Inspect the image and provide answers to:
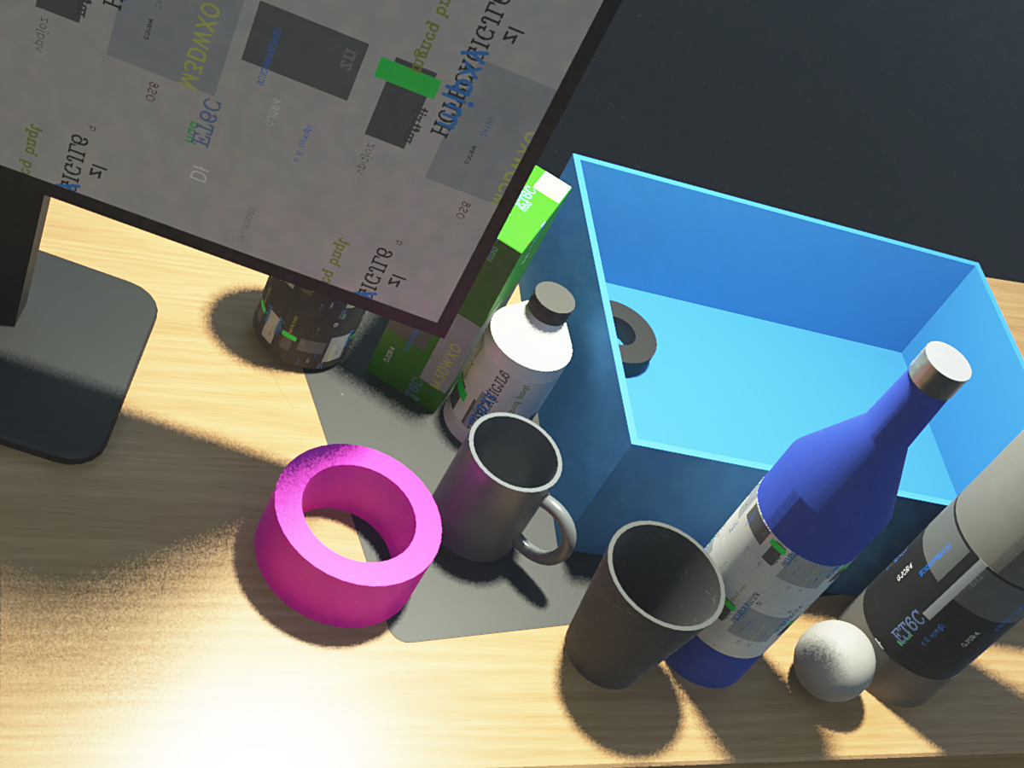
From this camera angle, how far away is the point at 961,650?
99.0cm

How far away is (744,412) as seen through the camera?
1193 millimetres

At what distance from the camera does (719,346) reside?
1.241 meters

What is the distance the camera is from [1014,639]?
3.747 feet

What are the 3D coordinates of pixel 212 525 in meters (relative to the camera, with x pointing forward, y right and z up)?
(0.911, -0.191, -0.090)

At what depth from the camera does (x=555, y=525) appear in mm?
1026

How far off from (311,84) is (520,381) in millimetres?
291

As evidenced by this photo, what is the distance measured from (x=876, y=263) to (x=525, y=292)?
1.050ft

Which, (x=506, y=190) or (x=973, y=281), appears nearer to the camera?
(x=506, y=190)

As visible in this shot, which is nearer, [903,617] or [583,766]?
[583,766]

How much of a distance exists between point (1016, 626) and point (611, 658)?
41.7 centimetres

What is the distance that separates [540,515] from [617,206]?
289 mm

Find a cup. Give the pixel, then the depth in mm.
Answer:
[658, 587], 959 mm

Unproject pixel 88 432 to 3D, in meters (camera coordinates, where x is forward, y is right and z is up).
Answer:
(0.909, -0.270, -0.031)

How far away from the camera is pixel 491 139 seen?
2.614ft

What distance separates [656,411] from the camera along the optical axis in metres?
1.150

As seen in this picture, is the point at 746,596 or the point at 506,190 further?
the point at 746,596

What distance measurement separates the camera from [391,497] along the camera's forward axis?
0.937 meters
